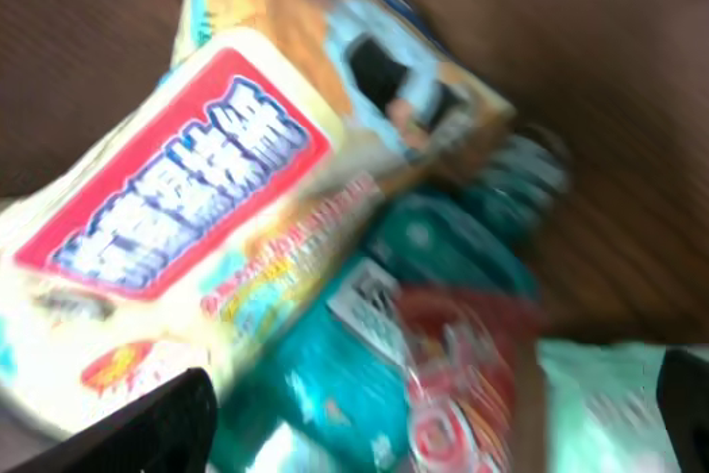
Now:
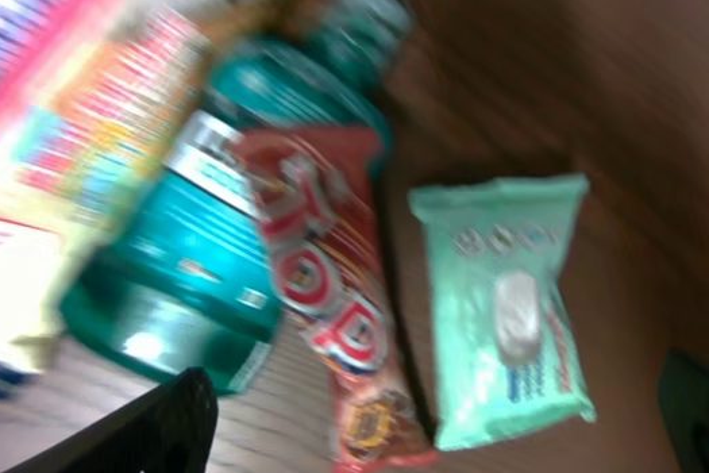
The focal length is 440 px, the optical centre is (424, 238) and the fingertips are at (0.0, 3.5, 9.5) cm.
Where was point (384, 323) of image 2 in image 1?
out of view
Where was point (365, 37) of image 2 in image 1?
[523, 197]
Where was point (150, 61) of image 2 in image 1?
[333, 212]
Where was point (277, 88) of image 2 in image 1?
[440, 245]
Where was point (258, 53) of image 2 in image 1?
[429, 212]
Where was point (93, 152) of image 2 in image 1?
[260, 280]
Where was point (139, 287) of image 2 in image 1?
[274, 415]
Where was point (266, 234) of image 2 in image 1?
[410, 387]
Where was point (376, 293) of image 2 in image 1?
[503, 456]
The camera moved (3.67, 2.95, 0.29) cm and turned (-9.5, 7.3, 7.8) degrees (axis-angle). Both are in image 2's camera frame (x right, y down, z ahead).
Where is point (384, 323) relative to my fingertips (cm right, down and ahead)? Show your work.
In image 1: out of view, so can't triangulate
Depth by eye ≈ 18.2 cm
Right of the camera = (x − centre x) × depth ÷ focal length = (384 − 424) × 18.2 ÷ 440 = -1.7 cm
Down from the camera = (y − centre y) × depth ÷ focal length = (323 − 238) × 18.2 ÷ 440 = 3.5 cm
Offset = (right, down, depth) − fingertips = (-1.7, 3.5, 18.2) − (0.0, 3.5, 9.5) = (-1.7, 0.0, 8.7) cm
If I closed now, would that point be between the fingertips? no
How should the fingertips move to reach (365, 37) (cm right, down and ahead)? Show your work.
In image 1: (523, 197)
Lens distortion: small
Corrected for the turn = (523, 197) rotated by (9.5, -7.3, -7.8) degrees = (456, 114)
Shift in x = 456 − 365 = 91 px
Pixels from centre = 456 − 424 = 32 px
Depth = (focal length × move right − pixels from centre × move ahead) ÷ shift = (440 × 3.67 − 32 × 0.29) ÷ 91 = (1614.8 − 9.28) ÷ 91 = 1605.52 ÷ 91 = 17.6 cm
Right of the camera = (x − centre x) × depth ÷ focal length = (365 − 424) × 17.6 ÷ 440 = -2.4 cm
Down from the camera = (y − centre y) × depth ÷ focal length = (37 − 238) × 17.6 ÷ 440 = -8.0 cm
Offset = (right, down, depth) − fingertips = (-2.4, -8.0, 17.6) − (0.0, 3.5, 9.5) = (-2.4, -11.5, 8.1) cm
If I closed now, would that point be between the fingertips? no
